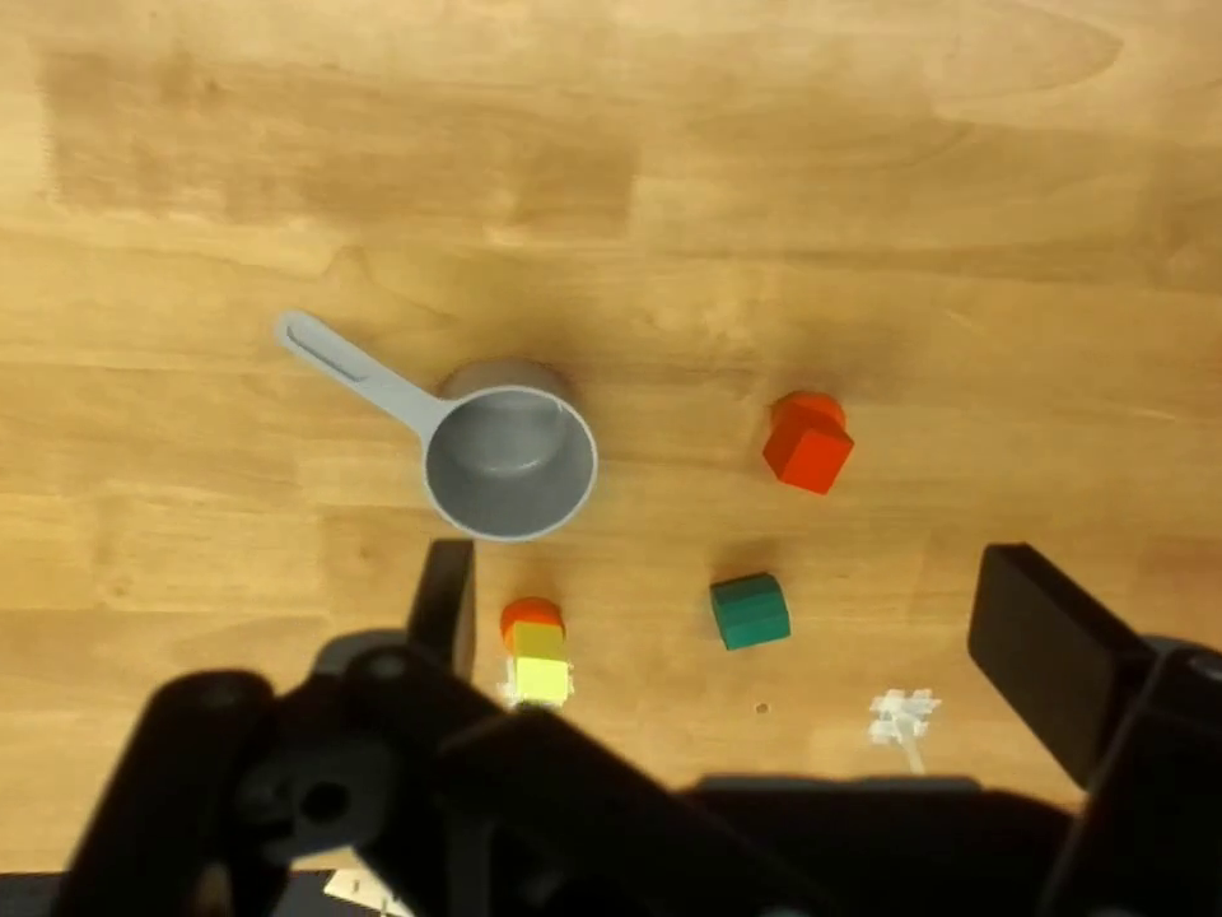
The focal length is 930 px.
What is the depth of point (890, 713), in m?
0.636
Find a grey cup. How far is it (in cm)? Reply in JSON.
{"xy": [509, 471], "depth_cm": 51.9}
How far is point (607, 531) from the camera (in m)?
0.547
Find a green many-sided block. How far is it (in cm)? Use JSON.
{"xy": [750, 611], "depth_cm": 54.6}
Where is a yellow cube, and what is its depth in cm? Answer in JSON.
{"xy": [539, 671], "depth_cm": 52.0}
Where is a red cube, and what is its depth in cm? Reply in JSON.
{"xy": [810, 456], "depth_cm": 47.3}
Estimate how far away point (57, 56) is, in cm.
40.9
